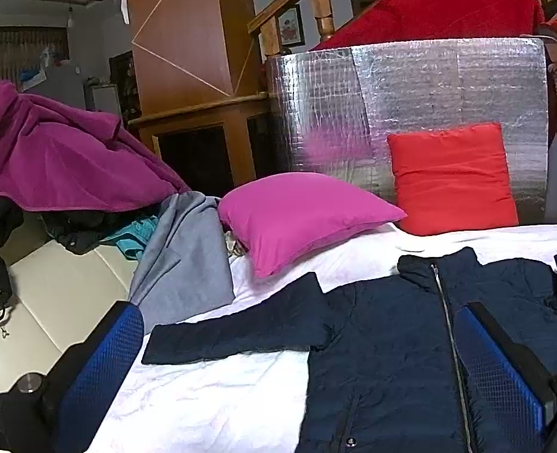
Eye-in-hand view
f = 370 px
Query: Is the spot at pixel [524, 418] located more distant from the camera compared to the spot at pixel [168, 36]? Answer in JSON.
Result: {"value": false}
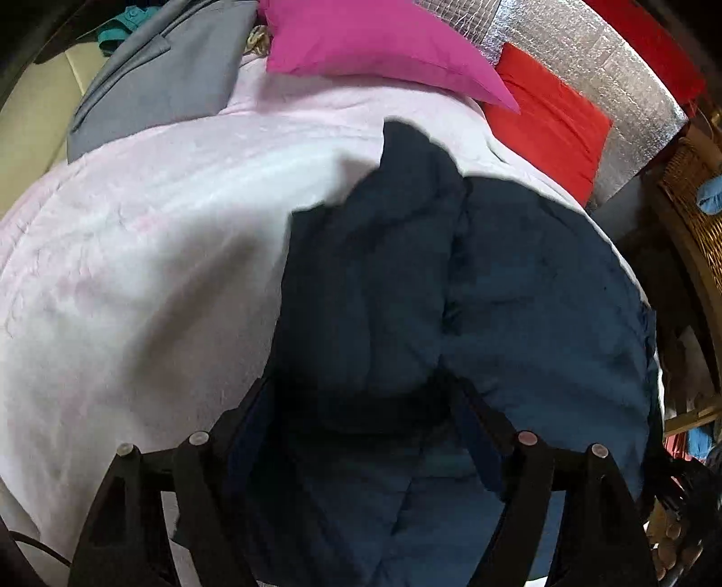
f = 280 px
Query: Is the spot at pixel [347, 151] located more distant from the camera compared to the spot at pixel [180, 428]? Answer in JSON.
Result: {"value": true}
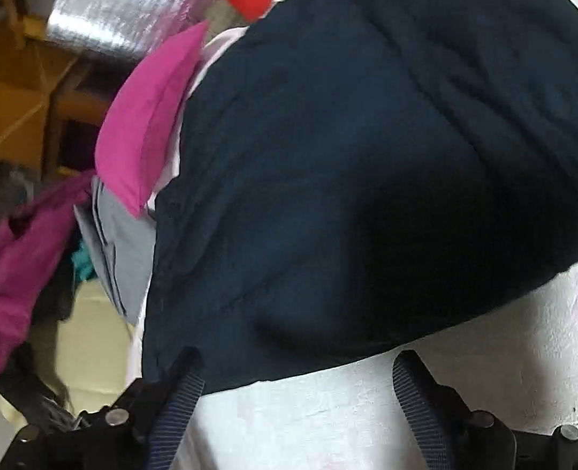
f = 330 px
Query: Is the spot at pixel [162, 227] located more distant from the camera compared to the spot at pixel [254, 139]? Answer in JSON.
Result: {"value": true}
